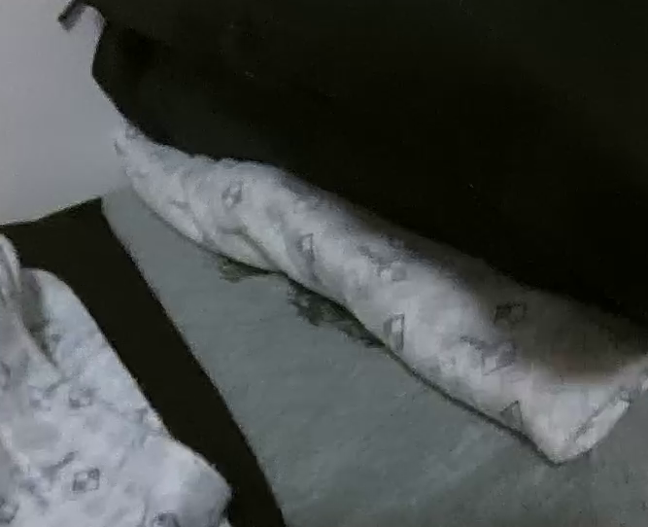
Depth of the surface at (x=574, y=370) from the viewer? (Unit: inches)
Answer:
6.4 in
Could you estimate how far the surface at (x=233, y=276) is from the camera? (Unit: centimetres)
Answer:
26.2 cm
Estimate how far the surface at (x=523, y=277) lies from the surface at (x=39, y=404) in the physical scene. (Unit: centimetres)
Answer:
14.8 cm
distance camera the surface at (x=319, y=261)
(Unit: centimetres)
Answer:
22.3 cm
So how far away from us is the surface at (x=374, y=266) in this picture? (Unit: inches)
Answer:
8.2 in
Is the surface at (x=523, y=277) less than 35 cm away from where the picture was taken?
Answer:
Yes
